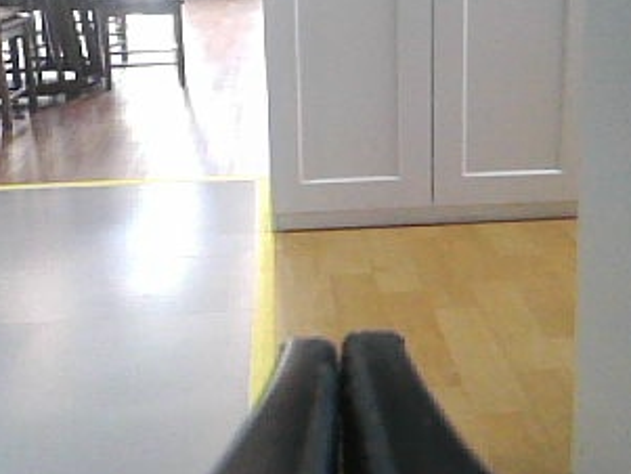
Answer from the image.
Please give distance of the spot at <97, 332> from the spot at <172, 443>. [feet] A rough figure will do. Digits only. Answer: 2
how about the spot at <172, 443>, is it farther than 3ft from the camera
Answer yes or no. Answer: Yes.
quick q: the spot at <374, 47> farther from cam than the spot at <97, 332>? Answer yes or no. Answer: Yes.
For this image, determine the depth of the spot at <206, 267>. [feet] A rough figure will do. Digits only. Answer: 9
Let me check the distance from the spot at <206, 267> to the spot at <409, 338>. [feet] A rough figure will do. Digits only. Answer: 2
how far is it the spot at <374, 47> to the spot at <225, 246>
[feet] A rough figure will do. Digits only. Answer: 2
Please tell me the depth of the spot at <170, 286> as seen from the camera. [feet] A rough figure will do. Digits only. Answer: 9
